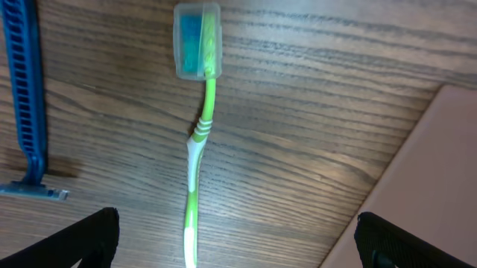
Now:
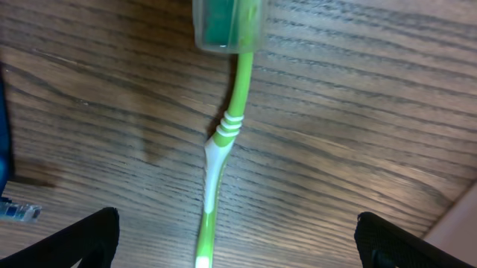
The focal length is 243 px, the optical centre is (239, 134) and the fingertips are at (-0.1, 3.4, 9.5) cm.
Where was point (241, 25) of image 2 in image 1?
[205, 62]
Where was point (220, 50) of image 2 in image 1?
[193, 78]
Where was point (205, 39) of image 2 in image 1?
[183, 71]
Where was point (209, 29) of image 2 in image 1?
[185, 64]
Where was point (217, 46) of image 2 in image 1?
[190, 76]
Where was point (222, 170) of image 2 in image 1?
[200, 160]
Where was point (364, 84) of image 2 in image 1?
[296, 95]
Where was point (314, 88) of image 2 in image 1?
[262, 99]
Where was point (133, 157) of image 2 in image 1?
[135, 153]
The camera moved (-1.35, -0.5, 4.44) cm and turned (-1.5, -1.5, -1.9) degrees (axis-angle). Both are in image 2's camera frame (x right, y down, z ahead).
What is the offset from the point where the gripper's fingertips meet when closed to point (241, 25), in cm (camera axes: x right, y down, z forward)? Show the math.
Same point in image 1: (205, 62)
Lens distortion: small
Without the rotation = (205, 62) rotated by (1.5, 1.5, 1.9) degrees = (214, 54)
Parallax in y = 54 − 25 = 29 px
Pixels from centre = 54 − 134 = -80 px
Depth = (focal length × move down − pixels from centre × move ahead) / parallax = (243 × (-0.5) − (-80) × 4.44) / 29 = (-121.5 − (-355.2)) / 29 = 233.7 / 29 = 8.1 cm
Right of the camera = (x − centre x) × depth / focal length = (241 − 239) × 8.1 / 243 = 0.1 cm
Down from the camera = (y − centre y) × depth / focal length = (25 − 134) × 8.1 / 243 = -3.6 cm
Offset = (right, down, depth) − fingertips = (0.1, -3.6, 8.1) − (-0.1, 3.4, 9.5) = (0.2, -7.0, -1.4) cm
Between the fingers? no
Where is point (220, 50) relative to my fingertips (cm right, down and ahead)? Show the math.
Same point in image 1: (193, 78)
Lens distortion: small
Without the rotation = (193, 78) rotated by (1.5, 1.5, 1.9) degrees = (201, 70)
Parallax in y = 70 − 50 = 20 px
Pixels from centre = 70 − 134 = -64 px
Depth = (focal length × move down − pixels from centre × move ahead) / parallax = (243 × (-0.5) − (-64) × 4.44) / 20 = (-121.5 − (-284.16)) / 20 = 162.66 / 20 = 8.1 cm
Right of the camera = (x − centre x) × depth / focal length = (220 − 239) × 8.1 / 243 = -0.6 cm
Down from the camera = (y − centre y) × depth / focal length = (50 − 134) × 8.1 / 243 = -2.8 cm
Offset = (right, down, depth) − fingertips = (-0.6, -2.8, 8.1) − (-0.1, 3.4, 9.5) = (-0.5, -6.2, -1.4) cm
Between the fingers? no
